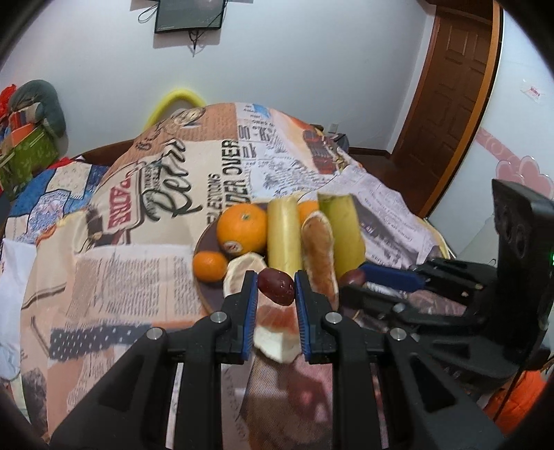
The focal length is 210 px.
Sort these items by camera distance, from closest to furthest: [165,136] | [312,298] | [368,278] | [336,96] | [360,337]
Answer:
1. [360,337]
2. [312,298]
3. [368,278]
4. [165,136]
5. [336,96]

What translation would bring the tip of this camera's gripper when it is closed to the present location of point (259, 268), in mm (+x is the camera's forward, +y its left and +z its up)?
(65, 17, -7)

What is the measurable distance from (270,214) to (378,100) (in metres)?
2.079

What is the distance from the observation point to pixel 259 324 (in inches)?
6.03

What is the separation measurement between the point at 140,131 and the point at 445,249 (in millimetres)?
1649

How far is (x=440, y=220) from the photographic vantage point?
1116mm

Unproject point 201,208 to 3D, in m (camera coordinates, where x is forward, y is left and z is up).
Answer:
(0.290, 0.108, 0.021)

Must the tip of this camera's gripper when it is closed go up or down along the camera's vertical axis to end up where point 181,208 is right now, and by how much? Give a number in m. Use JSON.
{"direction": "up", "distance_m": 0.058}

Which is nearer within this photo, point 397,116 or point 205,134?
point 205,134

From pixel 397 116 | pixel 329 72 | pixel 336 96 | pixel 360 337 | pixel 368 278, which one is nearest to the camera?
pixel 360 337

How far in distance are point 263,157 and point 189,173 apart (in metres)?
0.174

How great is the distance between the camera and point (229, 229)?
0.215m

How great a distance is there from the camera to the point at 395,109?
5.780 ft

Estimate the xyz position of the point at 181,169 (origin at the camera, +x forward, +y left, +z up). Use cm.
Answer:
(39.4, 19.6, 11.0)

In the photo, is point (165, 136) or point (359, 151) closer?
point (165, 136)

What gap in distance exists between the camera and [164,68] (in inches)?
35.70

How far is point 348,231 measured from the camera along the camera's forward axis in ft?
0.637

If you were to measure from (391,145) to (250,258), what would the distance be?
2458 mm

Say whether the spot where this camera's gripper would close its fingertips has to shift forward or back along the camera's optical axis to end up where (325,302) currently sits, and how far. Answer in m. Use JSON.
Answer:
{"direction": "back", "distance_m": 0.041}

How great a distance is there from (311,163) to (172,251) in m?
0.354

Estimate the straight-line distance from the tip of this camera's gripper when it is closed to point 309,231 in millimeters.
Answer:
80

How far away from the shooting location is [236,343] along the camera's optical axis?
6.9 centimetres

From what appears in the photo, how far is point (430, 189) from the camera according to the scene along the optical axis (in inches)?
66.33

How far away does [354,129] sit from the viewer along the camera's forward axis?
1818mm

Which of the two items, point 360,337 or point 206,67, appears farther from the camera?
point 206,67

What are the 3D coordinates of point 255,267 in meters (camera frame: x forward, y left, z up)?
(0.199, 0.021, -0.041)

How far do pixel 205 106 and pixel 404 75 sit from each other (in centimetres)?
207.6
